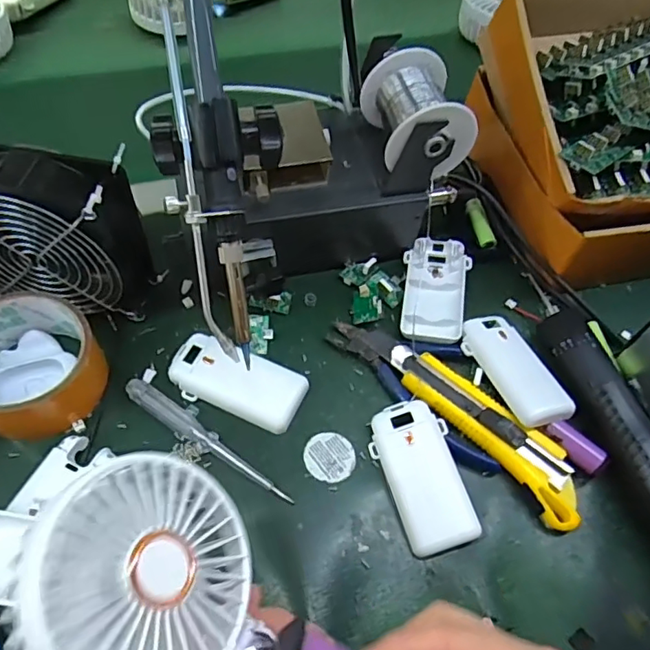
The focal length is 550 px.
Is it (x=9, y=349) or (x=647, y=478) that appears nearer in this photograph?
(x=647, y=478)

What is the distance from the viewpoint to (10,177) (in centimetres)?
32.5

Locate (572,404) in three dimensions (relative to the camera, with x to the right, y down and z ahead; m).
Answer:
(0.167, 0.054, 0.372)

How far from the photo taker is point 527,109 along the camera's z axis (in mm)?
422

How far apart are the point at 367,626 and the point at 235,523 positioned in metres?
0.134

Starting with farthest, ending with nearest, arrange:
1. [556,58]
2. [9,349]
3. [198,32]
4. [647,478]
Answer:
[556,58]
[9,349]
[647,478]
[198,32]

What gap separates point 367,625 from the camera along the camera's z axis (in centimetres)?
31.7

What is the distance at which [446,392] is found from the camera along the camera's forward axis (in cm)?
38.0

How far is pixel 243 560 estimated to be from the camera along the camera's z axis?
235 mm

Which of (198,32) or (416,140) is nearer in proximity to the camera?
(198,32)

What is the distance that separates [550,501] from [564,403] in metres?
0.066

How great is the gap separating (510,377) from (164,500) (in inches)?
9.95

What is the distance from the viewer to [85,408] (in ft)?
1.225

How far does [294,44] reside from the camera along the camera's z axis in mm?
707

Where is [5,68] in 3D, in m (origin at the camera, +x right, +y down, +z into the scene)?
(-0.353, -0.283, 0.612)

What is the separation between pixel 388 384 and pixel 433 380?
32 millimetres

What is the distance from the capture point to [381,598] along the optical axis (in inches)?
12.82

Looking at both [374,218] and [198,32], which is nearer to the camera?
[198,32]

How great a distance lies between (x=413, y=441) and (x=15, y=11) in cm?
61.2

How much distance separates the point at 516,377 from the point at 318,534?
0.170 metres

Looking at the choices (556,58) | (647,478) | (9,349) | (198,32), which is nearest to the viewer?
(198,32)

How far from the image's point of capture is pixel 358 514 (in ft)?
1.146

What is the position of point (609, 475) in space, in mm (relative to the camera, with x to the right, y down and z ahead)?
(187, 99, 364)
